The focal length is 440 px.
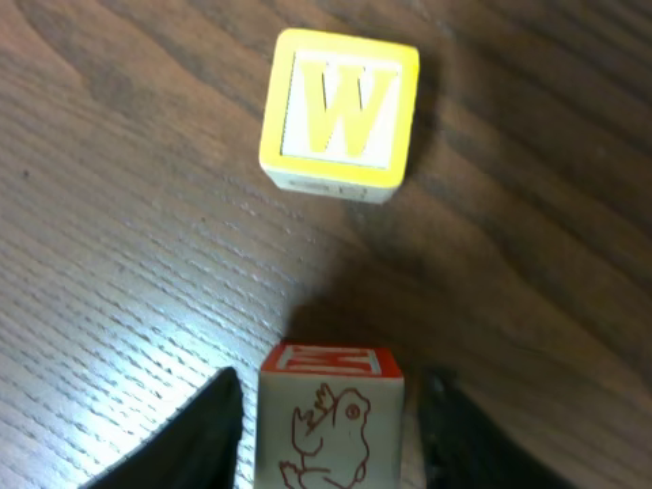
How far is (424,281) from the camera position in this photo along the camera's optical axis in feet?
0.39

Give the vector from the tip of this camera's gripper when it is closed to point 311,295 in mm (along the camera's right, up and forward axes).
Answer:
(-3, 21, 25)

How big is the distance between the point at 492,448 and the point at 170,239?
0.09m

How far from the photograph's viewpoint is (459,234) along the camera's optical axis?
119 millimetres

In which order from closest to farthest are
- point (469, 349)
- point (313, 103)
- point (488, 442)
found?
point (488, 442) → point (313, 103) → point (469, 349)

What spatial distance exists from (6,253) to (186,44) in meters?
0.08

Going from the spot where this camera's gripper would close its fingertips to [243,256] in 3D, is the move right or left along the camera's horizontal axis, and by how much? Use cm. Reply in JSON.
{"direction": "left", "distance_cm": 2.1}

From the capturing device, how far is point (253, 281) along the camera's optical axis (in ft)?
0.39

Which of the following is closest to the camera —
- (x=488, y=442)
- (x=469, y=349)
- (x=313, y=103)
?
(x=488, y=442)

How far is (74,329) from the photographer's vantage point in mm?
121

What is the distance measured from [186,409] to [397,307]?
0.06 m

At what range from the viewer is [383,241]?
0.12 m

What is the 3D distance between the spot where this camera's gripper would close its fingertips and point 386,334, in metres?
0.03

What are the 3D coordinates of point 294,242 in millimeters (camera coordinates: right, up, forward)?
(-9, 1, 120)

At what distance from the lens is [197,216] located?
12.1 centimetres

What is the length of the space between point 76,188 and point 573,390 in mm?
147

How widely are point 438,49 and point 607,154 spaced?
5.4 centimetres

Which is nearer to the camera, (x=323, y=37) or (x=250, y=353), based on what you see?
(x=323, y=37)

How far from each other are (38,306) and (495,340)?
4.94 inches

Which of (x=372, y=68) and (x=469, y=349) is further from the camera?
(x=469, y=349)

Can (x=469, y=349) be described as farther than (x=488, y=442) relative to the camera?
Yes

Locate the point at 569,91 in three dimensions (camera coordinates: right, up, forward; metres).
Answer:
(0.066, 0.042, 0.119)

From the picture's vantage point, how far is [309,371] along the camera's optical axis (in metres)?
0.09

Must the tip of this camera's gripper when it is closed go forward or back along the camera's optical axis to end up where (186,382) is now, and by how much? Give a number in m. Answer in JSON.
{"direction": "forward", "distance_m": 0.025}

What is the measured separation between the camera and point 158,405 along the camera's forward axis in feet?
0.39

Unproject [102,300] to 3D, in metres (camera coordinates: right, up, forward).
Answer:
(-0.062, -0.016, 0.121)

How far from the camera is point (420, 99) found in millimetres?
120
